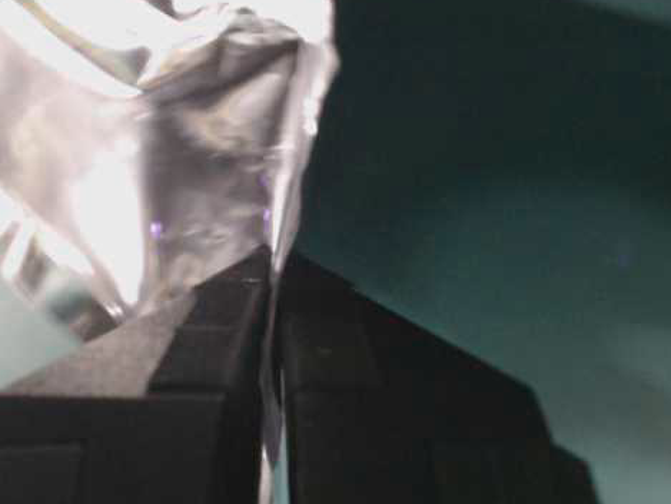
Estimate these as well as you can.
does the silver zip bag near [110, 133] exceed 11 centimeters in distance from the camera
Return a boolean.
true
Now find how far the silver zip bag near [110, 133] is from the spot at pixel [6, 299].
13.9 centimeters
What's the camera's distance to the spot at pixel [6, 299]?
30.4 centimeters
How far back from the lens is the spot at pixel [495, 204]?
14.2 centimeters
